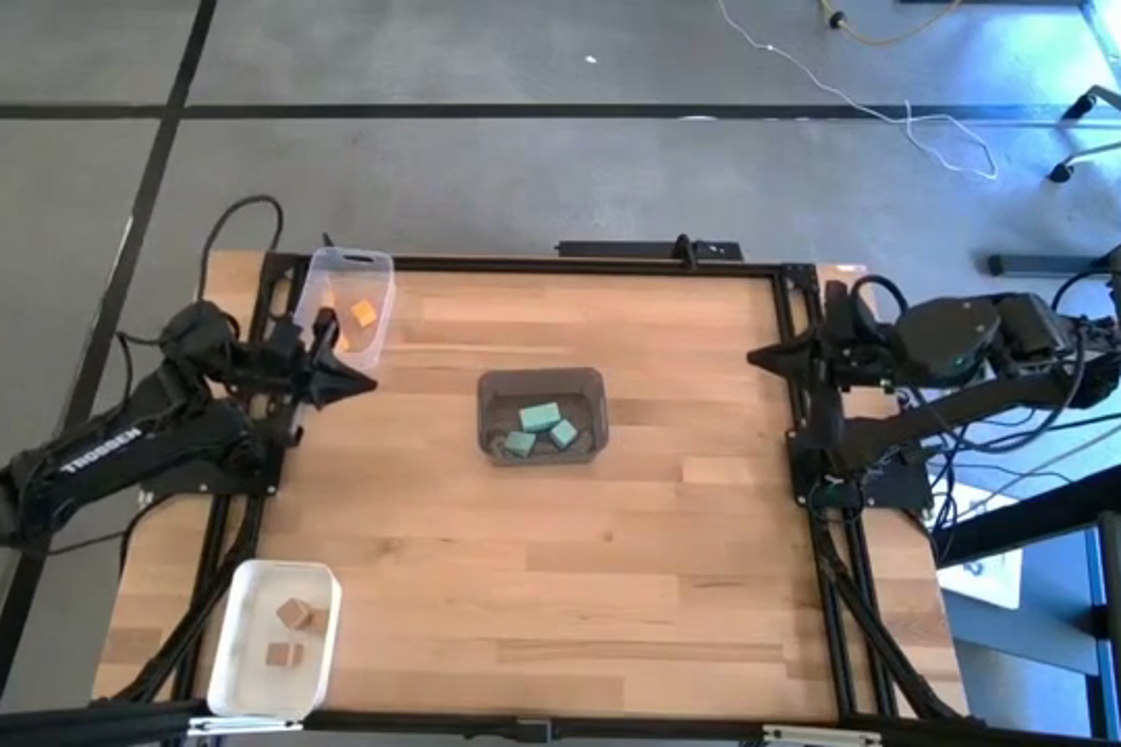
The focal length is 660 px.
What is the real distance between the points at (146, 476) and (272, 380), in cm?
24.9
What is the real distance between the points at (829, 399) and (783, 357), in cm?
8.1
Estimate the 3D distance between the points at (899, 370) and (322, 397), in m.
0.65
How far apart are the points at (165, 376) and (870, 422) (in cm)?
91.8
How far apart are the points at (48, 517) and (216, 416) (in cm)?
22.4
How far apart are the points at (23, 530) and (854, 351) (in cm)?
93.5
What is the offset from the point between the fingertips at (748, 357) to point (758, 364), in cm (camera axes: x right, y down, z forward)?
0.8, 0.7, -1.0
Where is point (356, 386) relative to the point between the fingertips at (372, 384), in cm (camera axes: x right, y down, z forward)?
-1.9, 0.2, -0.6
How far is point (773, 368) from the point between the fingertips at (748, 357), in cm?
3.1
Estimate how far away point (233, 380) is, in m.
0.82
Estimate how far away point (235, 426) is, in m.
0.92
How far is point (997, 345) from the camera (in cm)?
59.3
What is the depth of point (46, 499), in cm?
78.0
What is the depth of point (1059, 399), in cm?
77.2
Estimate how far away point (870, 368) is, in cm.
65.7
